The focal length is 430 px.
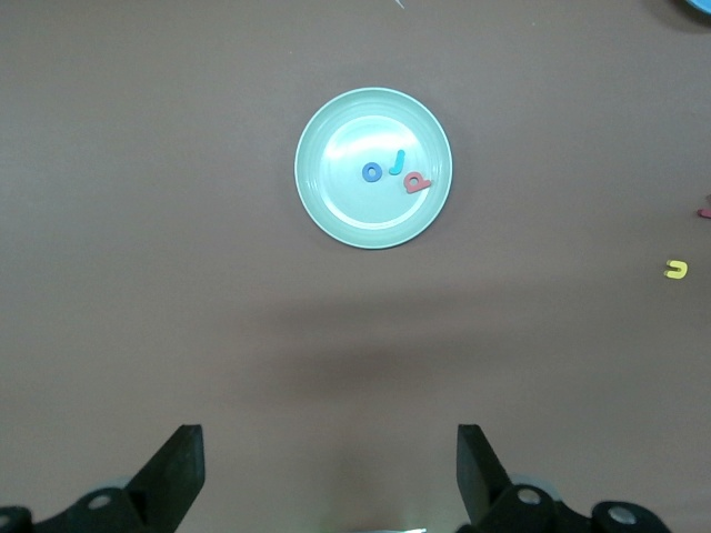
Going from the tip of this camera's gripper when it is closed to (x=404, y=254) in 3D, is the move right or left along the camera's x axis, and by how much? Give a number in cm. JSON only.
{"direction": "right", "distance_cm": 7.2}

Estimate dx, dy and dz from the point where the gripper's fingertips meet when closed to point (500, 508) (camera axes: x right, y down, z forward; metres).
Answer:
(0.044, -0.006, -0.063)

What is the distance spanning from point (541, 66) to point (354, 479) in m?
0.625

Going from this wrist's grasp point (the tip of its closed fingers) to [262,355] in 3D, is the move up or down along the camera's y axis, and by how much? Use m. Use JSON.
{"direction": "down", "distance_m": 0.058}

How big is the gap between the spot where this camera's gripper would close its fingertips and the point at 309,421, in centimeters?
49.4

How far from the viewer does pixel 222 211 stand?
22.83 inches

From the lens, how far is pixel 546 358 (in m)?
0.599

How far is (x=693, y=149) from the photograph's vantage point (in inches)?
21.45

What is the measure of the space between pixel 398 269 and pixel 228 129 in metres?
0.290

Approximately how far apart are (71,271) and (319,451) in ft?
1.440

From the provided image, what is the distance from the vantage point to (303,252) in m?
0.586

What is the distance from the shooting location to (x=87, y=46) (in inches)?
21.62

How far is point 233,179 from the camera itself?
572mm

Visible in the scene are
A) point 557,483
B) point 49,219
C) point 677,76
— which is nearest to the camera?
point 677,76

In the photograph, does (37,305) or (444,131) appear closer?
(444,131)

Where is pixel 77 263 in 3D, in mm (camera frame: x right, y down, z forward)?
(-396, -11, 600)

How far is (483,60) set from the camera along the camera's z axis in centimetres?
53.6

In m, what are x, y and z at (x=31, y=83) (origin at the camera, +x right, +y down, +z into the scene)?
(-0.429, -0.246, 0.560)

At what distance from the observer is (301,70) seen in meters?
0.545

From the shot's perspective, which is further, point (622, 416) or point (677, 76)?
point (622, 416)

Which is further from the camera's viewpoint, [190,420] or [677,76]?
[190,420]

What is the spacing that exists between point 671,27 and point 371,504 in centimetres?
75.6

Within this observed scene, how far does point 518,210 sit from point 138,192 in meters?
0.510

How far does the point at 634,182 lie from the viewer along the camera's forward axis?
0.554 meters

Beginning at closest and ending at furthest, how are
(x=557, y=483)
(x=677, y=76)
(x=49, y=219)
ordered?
(x=677, y=76) < (x=49, y=219) < (x=557, y=483)

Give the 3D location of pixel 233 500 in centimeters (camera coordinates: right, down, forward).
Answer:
(-19.2, 35.1, 65.5)

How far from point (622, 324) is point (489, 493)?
0.576 metres
